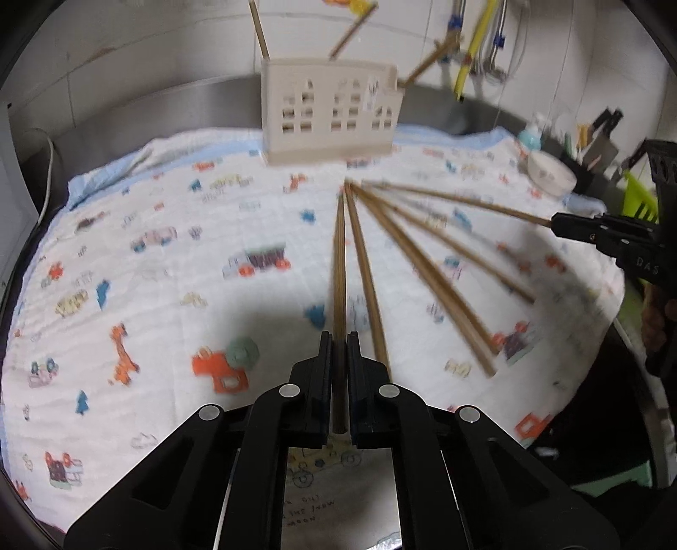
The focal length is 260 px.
Q1. What's the depth of the spot at (282, 362) in this frame (centimetres)? Digits only.
A1. 14.9

Q2. Quick one: depth of the spot at (555, 214) (centimetres)? Digits only.
A2. 16.0

Q3. What's nearer the camera in this picture, the spot at (181, 89) or the spot at (331, 374)?
A3. spot at (331, 374)

Q4. i need the depth for the spot at (409, 207)
Report lengths in centimetres. Digits only.
A4. 27.3

Q5. Which of these two is further from the camera: the spot at (549, 279), the spot at (448, 314)?
A5. spot at (549, 279)

